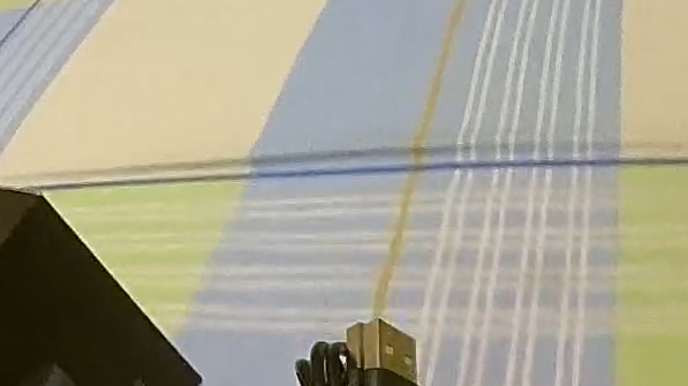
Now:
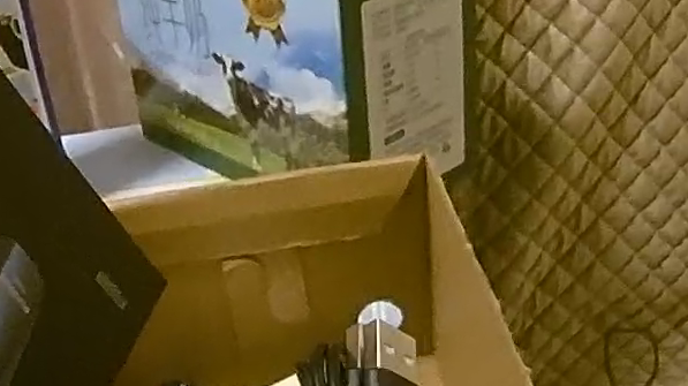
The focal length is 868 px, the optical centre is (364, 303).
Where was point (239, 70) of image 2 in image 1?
out of view
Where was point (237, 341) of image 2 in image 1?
out of view
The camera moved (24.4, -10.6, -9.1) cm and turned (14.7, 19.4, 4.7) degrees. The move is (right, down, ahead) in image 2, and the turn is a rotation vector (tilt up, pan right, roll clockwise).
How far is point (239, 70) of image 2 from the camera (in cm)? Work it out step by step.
Match in image 1: out of view, so can't triangulate
Depth ≈ 58.2 cm
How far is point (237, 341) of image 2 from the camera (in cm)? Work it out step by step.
Match in image 1: out of view, so can't triangulate
Depth ≈ 46.0 cm
